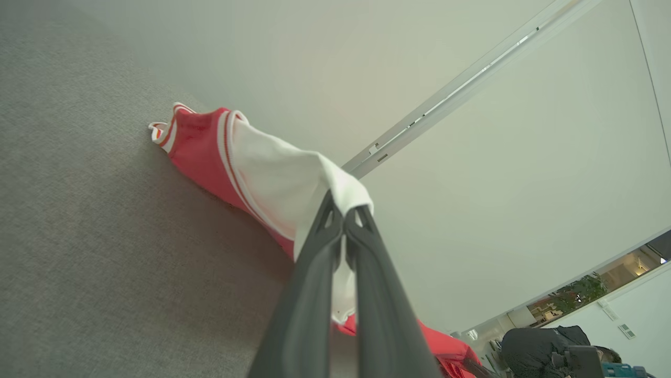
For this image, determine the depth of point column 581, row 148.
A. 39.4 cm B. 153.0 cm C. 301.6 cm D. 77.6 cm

D

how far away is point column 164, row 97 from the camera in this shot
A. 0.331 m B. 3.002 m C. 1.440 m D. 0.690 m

A

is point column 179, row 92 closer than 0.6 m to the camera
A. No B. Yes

B

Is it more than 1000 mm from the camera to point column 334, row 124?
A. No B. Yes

A

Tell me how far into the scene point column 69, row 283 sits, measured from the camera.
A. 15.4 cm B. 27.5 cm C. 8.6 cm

A

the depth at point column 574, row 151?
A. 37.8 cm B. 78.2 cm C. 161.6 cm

B

